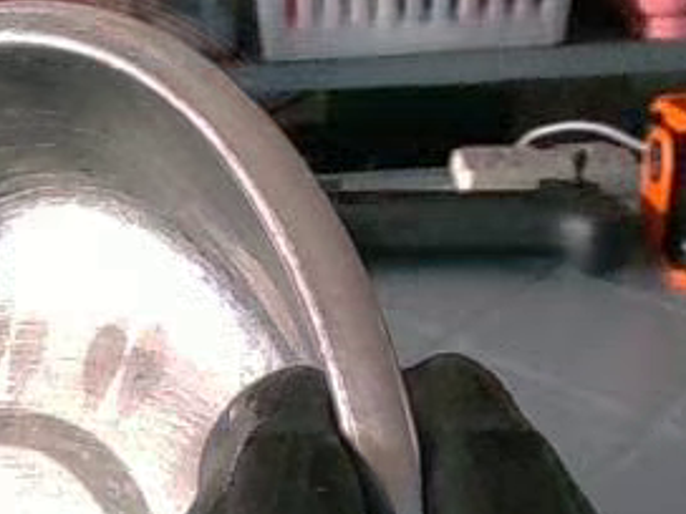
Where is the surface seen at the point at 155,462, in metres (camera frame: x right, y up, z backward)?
(-0.025, -0.027, -0.132)

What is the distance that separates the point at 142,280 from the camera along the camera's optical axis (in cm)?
14.1

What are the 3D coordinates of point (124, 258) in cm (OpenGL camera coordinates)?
(-3.1, 0.0, -14.3)

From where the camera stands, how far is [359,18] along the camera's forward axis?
737mm

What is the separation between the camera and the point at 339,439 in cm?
7.7

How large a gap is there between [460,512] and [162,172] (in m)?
0.072

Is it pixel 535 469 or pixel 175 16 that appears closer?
pixel 535 469

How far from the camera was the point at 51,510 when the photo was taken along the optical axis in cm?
14.1

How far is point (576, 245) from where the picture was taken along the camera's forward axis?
22.42 inches

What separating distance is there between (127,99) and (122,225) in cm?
2.8

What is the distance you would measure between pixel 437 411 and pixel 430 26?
0.684 m

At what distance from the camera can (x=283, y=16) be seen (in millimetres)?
735

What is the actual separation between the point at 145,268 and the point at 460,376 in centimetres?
6.5

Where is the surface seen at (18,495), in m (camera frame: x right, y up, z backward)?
(-0.048, -0.035, -0.146)

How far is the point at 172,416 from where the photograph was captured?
0.436ft

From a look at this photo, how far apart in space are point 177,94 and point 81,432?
5.9 centimetres

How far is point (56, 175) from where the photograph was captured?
0.486 ft

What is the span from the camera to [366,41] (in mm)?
744

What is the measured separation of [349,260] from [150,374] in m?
0.056
